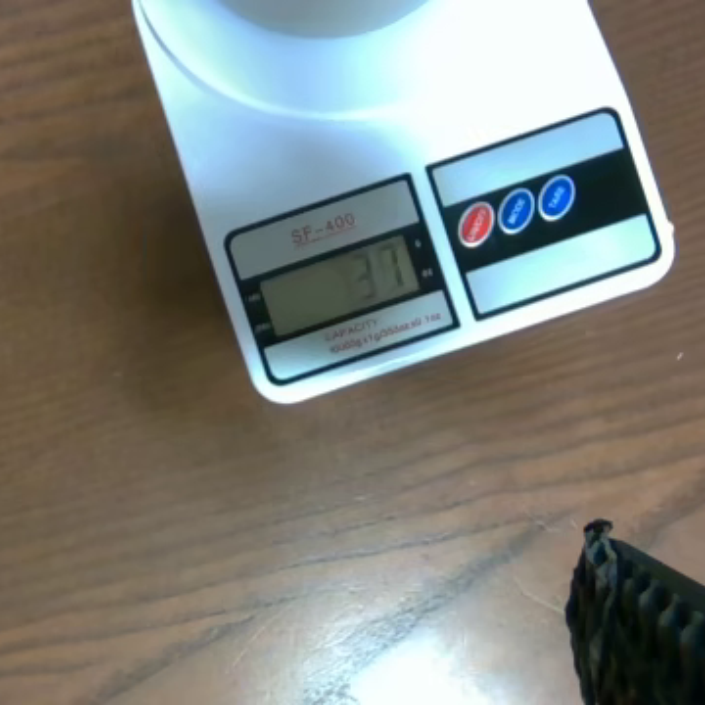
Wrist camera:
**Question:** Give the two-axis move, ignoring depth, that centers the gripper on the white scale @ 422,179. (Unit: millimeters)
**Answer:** Right: 50 mm, up: 30 mm

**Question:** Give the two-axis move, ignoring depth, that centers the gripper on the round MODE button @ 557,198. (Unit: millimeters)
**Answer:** Right: 96 mm, up: 25 mm

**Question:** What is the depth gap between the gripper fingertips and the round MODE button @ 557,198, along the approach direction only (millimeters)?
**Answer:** 146 mm

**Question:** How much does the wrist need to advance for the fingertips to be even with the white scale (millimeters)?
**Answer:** 150 mm

